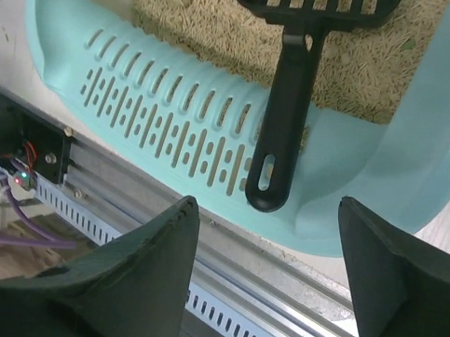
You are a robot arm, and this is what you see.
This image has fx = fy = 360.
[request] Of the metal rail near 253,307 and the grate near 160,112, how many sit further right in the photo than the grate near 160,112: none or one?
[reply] one
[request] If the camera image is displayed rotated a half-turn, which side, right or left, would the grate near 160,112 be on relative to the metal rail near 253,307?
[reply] right
